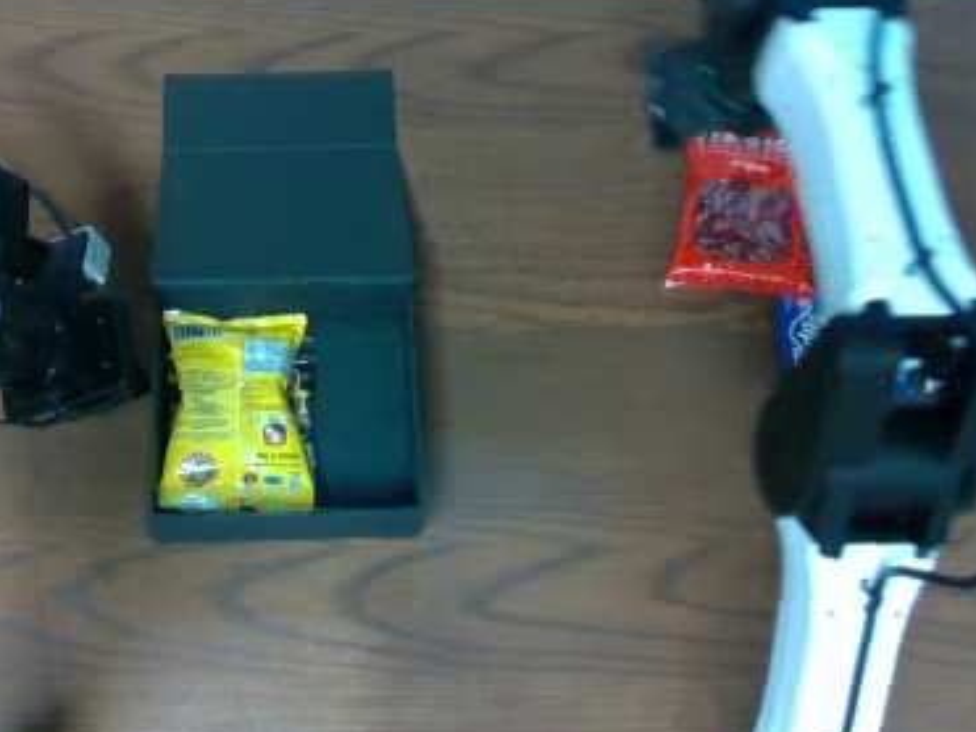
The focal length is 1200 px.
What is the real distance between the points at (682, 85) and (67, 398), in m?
0.467
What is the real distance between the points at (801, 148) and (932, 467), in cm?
17.7
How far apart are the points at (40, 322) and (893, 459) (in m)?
0.495
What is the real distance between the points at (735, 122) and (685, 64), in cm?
5.2
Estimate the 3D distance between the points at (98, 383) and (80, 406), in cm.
3.2
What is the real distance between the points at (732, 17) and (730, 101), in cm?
13.6
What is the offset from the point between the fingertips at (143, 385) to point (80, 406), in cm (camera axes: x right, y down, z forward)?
-3.0, 1.5, -8.3
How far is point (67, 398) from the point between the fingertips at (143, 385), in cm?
10.2
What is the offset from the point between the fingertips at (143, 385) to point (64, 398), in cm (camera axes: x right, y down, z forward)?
-3.8, 1.0, -9.6
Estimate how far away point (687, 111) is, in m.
0.815
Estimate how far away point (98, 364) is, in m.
0.795
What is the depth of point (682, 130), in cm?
81.5
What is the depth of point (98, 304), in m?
0.804
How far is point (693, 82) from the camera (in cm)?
81.5
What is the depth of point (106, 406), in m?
0.816
